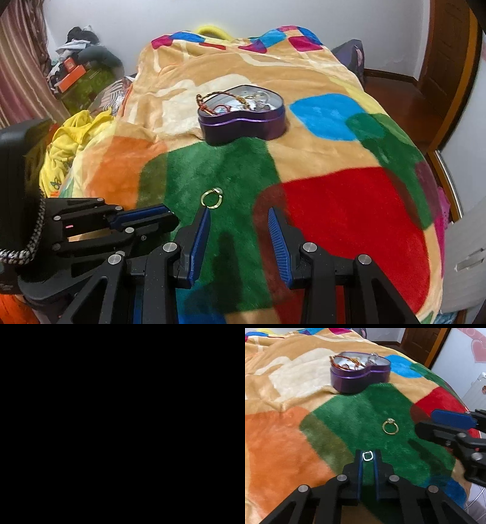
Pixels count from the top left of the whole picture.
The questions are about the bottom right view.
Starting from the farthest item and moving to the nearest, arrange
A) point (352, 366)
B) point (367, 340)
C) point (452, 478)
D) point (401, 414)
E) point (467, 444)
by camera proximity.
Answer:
1. point (367, 340)
2. point (352, 366)
3. point (401, 414)
4. point (452, 478)
5. point (467, 444)

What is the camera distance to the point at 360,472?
0.090m

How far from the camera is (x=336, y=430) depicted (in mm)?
140

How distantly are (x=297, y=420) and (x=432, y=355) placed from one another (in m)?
1.238

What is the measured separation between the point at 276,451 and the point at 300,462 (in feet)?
0.081

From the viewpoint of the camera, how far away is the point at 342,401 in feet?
0.559

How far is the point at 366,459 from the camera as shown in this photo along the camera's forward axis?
118 mm

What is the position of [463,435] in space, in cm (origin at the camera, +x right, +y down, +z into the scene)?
(7.9, 0.8, 8.0)

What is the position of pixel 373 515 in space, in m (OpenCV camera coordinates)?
(0.006, 0.075, 0.086)

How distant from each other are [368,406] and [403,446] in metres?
0.069

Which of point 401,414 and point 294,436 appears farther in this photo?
point 401,414

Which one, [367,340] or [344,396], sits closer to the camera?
[344,396]

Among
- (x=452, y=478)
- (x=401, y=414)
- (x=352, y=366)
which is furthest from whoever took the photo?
(x=352, y=366)

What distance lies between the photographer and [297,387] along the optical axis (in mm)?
179

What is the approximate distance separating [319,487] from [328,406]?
0.112m

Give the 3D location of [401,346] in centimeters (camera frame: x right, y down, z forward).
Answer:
(62.7, -138.1, 183.5)

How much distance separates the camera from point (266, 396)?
15.9 centimetres

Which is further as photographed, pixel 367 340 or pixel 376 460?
pixel 367 340

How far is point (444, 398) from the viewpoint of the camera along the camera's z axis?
195 mm

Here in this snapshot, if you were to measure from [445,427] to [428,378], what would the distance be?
0.634 feet

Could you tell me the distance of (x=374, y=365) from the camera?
0.555 feet

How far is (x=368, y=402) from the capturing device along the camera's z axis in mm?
171

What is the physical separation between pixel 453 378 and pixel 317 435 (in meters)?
1.212
